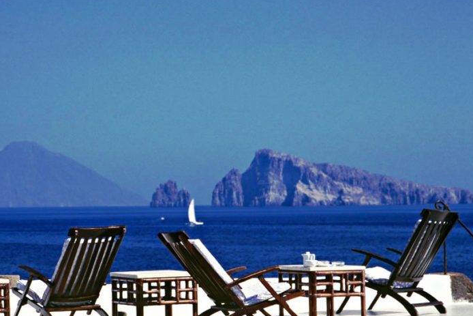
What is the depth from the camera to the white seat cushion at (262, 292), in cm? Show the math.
Edge pixels: (243, 294), (288, 283)
True size across the view ≈ 35.0 cm
Apparent size = sqrt((288 - 243)^2 + (294 - 283)^2) = 46 px
Focal length ≈ 1000 px
Depth = focal length * true size / apparent size = 1000 * 35.0 / 46 = 760.9 cm
